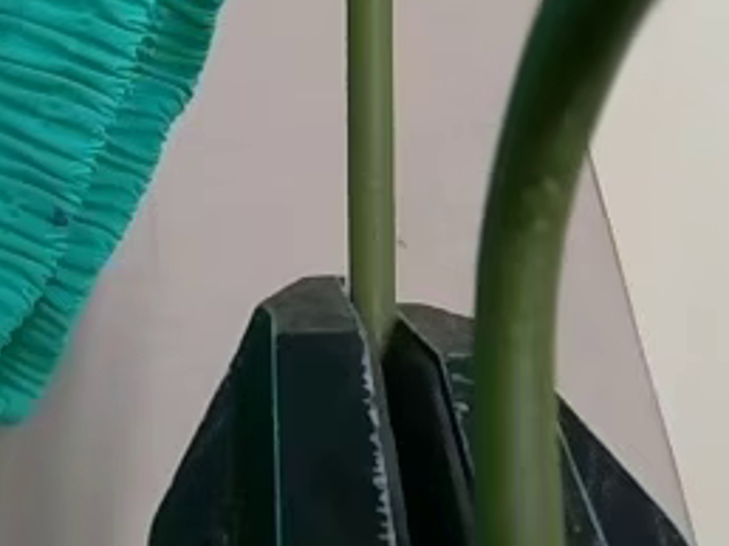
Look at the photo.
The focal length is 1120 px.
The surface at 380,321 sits 83mm from the camera.
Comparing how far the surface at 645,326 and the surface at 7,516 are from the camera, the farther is the surface at 645,326.
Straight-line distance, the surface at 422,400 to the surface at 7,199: 67mm.
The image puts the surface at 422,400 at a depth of 76mm.
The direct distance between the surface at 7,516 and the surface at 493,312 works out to 127mm.
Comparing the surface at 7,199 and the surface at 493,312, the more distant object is the surface at 7,199.
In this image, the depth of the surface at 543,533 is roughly 61mm.
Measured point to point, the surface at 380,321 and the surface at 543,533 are 26mm apart.
